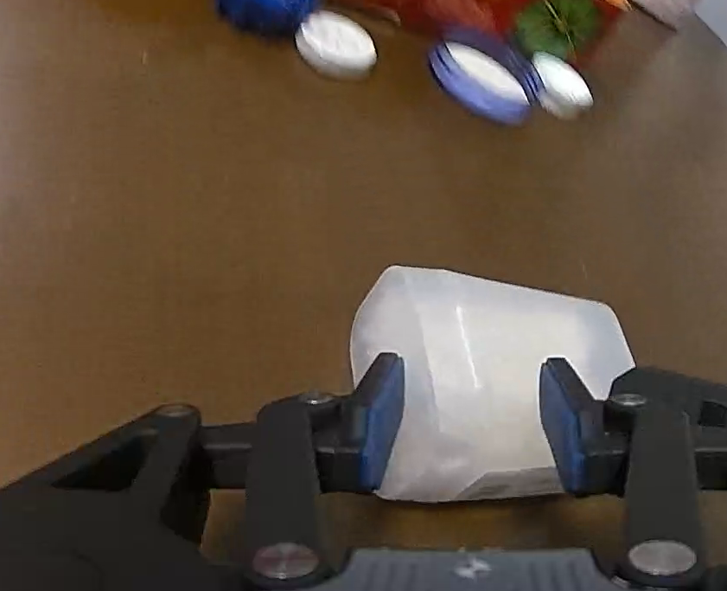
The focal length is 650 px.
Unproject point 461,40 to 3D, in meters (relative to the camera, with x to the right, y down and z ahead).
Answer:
(0.054, -0.148, 0.351)

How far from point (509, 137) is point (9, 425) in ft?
0.890

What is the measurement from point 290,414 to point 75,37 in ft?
0.702

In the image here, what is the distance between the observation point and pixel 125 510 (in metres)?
0.072

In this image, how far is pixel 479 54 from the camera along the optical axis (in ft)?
1.164

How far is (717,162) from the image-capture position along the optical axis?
1.449ft

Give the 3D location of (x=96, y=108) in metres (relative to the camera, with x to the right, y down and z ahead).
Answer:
(-0.103, -0.066, 0.222)

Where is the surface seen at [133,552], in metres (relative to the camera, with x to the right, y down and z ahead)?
(-0.026, 0.028, 0.064)

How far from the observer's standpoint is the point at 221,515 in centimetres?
15.7

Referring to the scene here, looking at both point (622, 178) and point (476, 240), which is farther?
point (622, 178)

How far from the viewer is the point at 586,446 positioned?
10.2cm

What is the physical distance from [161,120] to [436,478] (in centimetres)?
16.6

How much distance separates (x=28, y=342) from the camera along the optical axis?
164 millimetres

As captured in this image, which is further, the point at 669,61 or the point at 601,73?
the point at 669,61

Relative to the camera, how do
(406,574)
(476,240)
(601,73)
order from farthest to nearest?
1. (601,73)
2. (476,240)
3. (406,574)

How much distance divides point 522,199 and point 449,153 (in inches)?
1.63

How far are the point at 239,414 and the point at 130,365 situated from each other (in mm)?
33

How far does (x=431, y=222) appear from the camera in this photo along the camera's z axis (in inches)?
10.23

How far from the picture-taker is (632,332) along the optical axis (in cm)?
26.9

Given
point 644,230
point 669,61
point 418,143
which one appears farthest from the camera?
point 669,61

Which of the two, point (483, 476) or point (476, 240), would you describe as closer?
point (483, 476)

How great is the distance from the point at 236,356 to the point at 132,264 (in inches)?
1.71

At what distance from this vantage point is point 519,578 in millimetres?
60
